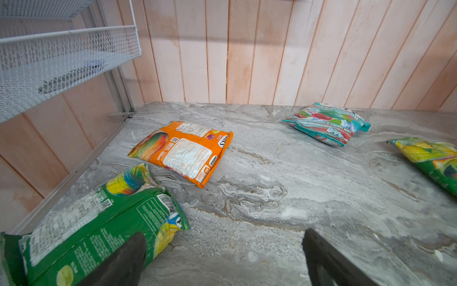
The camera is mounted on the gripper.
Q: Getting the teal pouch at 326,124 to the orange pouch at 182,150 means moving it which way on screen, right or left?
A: left
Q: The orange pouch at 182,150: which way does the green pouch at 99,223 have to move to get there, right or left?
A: right
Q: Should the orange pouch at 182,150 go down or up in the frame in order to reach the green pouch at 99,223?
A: down
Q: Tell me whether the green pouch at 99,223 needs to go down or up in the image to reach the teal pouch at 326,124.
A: up
